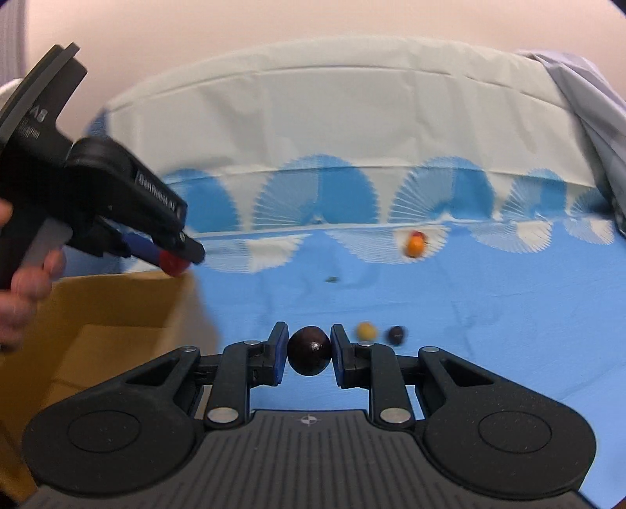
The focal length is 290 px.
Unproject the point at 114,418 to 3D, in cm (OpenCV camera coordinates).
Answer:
(-4.4, 3.5, 4.7)

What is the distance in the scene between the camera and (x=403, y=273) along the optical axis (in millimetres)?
495

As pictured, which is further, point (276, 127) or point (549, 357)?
point (276, 127)

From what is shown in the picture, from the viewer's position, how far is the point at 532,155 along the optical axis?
541mm

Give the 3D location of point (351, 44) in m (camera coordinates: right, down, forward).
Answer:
(0.086, -0.454, 0.487)

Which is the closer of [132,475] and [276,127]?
[132,475]

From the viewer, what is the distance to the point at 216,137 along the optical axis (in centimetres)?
56.0

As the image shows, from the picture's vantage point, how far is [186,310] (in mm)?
311

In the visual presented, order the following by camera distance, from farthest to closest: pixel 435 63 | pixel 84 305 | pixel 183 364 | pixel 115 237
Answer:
pixel 435 63
pixel 84 305
pixel 115 237
pixel 183 364

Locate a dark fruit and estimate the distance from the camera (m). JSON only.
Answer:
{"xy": [309, 351], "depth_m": 0.119}

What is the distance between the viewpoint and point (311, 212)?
62.4cm

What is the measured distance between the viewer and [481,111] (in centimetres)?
51.8

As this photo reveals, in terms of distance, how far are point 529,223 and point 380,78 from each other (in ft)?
1.585

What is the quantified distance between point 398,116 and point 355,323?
0.430 meters

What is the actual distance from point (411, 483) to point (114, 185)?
16.1 cm

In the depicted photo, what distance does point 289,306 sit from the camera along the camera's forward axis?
46.3 centimetres

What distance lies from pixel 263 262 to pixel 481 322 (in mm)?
405

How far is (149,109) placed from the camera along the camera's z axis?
52.9 centimetres
